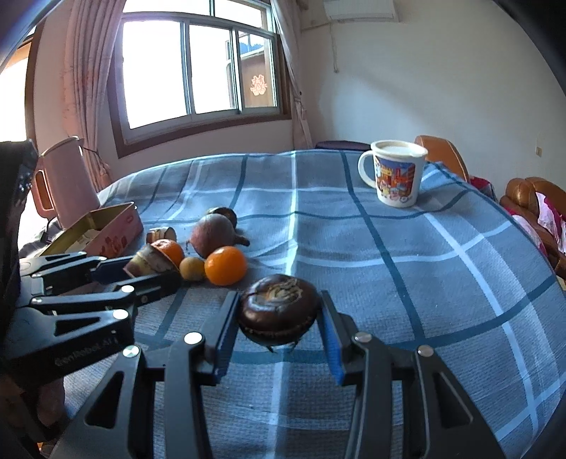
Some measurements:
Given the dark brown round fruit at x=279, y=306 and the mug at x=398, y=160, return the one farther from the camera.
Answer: The mug
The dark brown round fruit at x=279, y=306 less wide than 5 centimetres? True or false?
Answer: True
